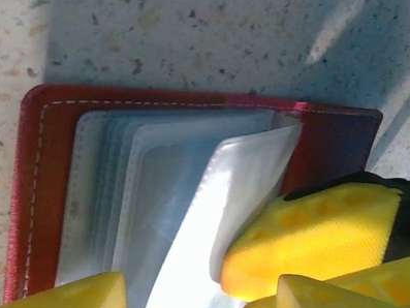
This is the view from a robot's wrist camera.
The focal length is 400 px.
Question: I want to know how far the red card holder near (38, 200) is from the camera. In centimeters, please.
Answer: 8.7 cm

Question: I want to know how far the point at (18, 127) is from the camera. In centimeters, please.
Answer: 8.0 cm

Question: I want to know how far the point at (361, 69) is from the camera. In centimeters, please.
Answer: 17.7 cm

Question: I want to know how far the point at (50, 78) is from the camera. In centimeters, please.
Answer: 8.1 cm

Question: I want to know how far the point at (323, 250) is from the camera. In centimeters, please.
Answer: 13.4 cm

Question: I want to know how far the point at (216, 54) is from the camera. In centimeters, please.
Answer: 11.2 cm

